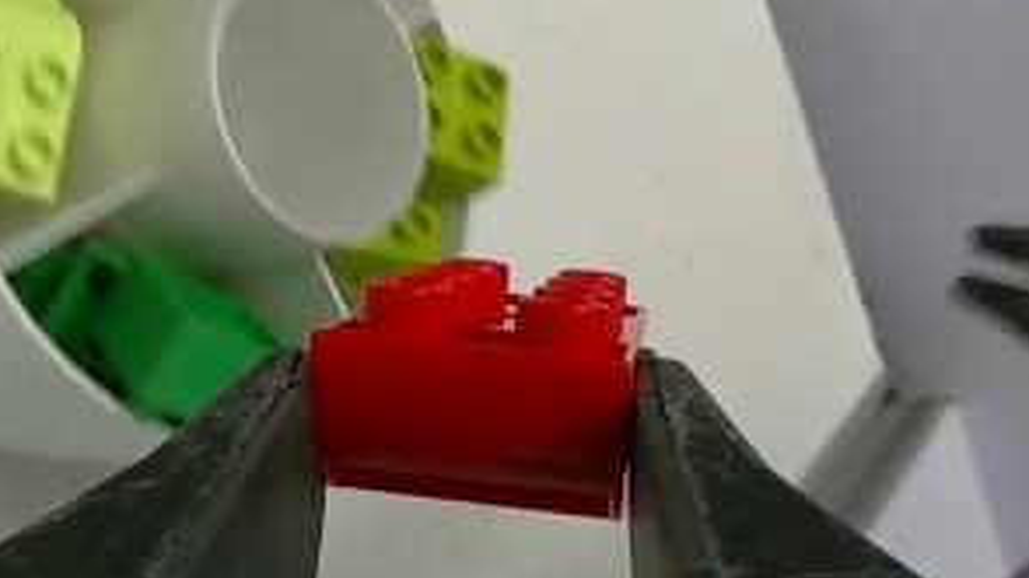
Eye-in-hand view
Should someone behind the camera, looking the same way, grab the dark green brick at <152, 331> with their right or left hand if they want to reach across their body?
right
Imagine showing someone this image flipped left-to-right; which object would they see farther right, the lime brick at <12, 64> or the red brick at <477, 390>?
the lime brick
When the red brick at <477, 390> is spotted after the lime brick at <12, 64> during a straight side-to-side glance across the photo, toward which side, left or right, is the glance moving?
right
Suppose the dark green brick at <152, 331> were placed in the red brick at <477, 390>'s spot. Would it appear smaller in the camera image than it does now?
no
Someone ordered these by distance from the lens, farthest first: the dark green brick at <152, 331>, then the red brick at <477, 390>. Is that correct or wrong?
correct
